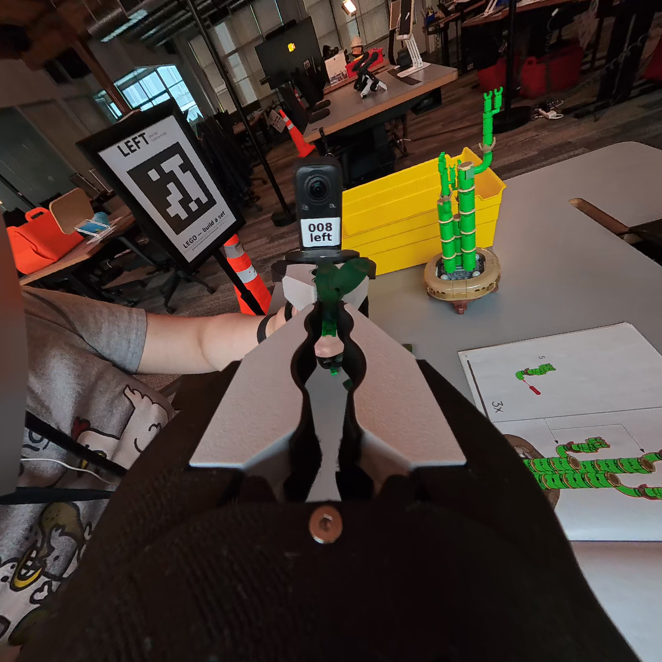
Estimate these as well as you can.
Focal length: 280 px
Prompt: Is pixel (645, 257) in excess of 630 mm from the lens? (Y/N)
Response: N

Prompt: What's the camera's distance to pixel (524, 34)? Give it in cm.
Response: 267.8 cm or so.

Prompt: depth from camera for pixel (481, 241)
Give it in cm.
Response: 46.8 cm.

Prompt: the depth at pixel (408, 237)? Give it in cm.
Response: I'd estimate 46.6 cm.

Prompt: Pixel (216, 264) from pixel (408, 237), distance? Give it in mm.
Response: Straight line: 2679 mm.

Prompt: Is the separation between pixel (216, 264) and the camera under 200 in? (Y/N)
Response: Y

